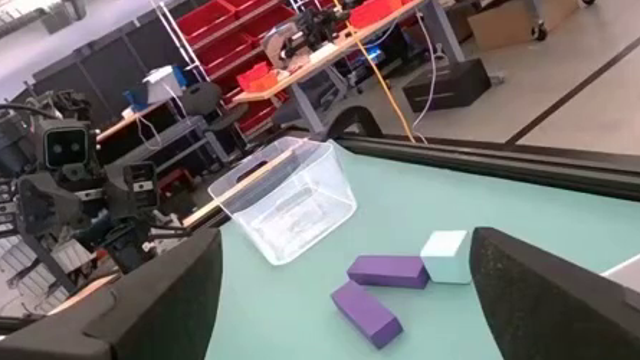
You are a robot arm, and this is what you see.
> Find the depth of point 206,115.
Roughly 385.7cm
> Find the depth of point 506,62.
Roughly 327.7cm
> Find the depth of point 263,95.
Roughly 246.8cm
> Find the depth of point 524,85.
Roughly 281.8cm
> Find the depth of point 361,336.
Roughly 36.1cm
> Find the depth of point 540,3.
Roughly 328.7cm
